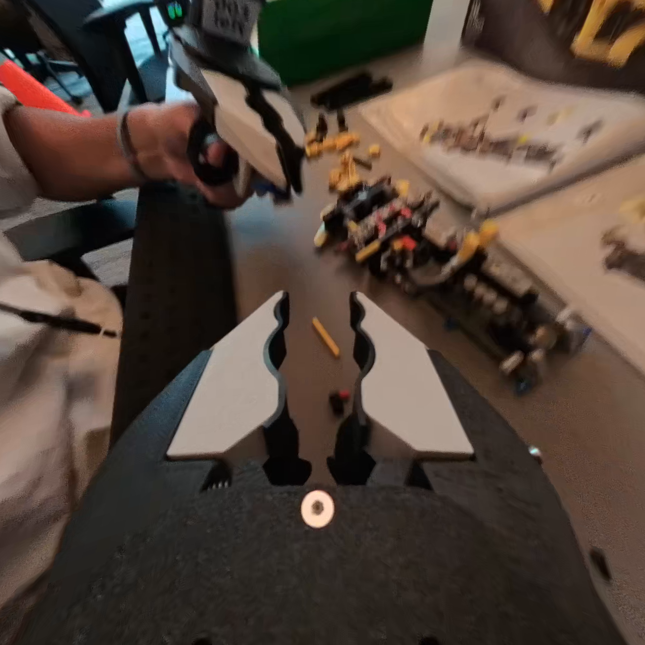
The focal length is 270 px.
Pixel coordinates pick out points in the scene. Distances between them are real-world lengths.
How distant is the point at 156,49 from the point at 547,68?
1612 millimetres

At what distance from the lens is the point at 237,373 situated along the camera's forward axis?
0.277ft

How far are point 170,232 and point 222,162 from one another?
134mm

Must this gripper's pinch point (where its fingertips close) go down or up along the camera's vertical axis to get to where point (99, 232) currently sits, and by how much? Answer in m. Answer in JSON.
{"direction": "up", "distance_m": 0.109}

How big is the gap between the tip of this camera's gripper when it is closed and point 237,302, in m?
0.137

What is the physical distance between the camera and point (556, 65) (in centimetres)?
33.0

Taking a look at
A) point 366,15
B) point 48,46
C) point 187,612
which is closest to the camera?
point 187,612

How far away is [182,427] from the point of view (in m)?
0.068

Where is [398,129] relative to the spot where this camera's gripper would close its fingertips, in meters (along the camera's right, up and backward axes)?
(0.100, 0.236, -0.199)

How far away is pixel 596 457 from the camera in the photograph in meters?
0.167

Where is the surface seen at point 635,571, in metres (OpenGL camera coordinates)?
(0.165, -0.131, -0.143)

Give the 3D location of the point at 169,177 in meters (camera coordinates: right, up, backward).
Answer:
(-0.160, 0.152, -0.283)

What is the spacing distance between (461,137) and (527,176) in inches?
4.19

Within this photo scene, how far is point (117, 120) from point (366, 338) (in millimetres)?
335

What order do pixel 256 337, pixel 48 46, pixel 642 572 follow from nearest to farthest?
pixel 256 337
pixel 642 572
pixel 48 46

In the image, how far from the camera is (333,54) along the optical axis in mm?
428

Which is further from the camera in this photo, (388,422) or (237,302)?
(237,302)

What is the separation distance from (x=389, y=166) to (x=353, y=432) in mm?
300

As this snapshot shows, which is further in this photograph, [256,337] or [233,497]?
[256,337]

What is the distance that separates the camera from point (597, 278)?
218mm

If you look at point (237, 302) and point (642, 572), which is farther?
point (237, 302)

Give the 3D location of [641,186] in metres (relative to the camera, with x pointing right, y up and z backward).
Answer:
(0.296, 0.126, -0.251)

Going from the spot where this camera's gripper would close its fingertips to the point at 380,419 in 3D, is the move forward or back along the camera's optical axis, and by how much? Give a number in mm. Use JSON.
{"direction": "back", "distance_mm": 82}

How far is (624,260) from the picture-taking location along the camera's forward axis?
8.71 inches

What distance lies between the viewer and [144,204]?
31.7 centimetres

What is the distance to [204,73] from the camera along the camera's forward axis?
17.4 centimetres

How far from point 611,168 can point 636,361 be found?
20.8 centimetres
